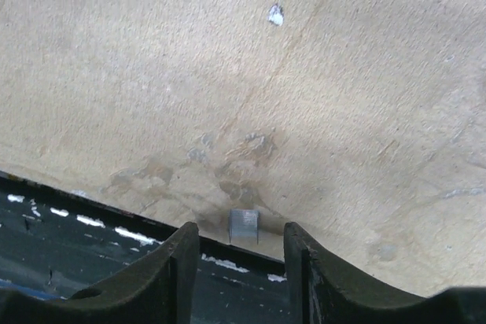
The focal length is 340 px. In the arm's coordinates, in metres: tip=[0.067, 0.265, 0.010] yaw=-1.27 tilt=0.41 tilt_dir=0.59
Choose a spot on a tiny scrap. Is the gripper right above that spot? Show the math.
Tiny scrap: at (244, 218)
Where the gripper would land: (242, 223)
Error right in the picture: about 0.001 m
Error up in the picture: about 0.003 m
Picture right, in the arm's axes = (cos(yaw), sin(yaw)) = (cos(-1.27), sin(-1.27)) = (0.296, -0.955)
Picture up, in the arm's axes = (-sin(yaw), cos(yaw)) = (0.955, 0.296)
Move = error right * picture right + error up * picture up = 0.001 * (0.296, -0.955) + 0.003 * (0.955, 0.296) = (0.003, 0.000) m
Target = tip + move = (0.067, 0.265) + (0.003, 0.000) = (0.070, 0.265) m
Distance to move = sqrt(0.003^2 + 0.000^2) = 0.003 m
Lined up (within 0.02 m)? 0.003 < 0.02, so yes
